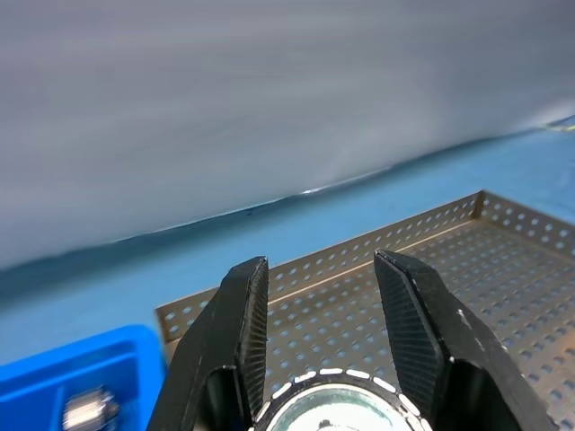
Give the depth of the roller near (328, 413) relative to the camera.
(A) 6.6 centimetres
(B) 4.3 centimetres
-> A
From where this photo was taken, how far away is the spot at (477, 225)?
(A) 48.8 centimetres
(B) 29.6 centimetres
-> A
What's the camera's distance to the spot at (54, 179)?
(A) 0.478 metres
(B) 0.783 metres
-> A
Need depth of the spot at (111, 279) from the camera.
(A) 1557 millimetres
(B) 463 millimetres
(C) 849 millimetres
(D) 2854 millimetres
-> B
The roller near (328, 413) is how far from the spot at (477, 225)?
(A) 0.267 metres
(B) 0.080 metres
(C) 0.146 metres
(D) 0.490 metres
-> D
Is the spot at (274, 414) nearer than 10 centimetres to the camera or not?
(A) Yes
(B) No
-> A
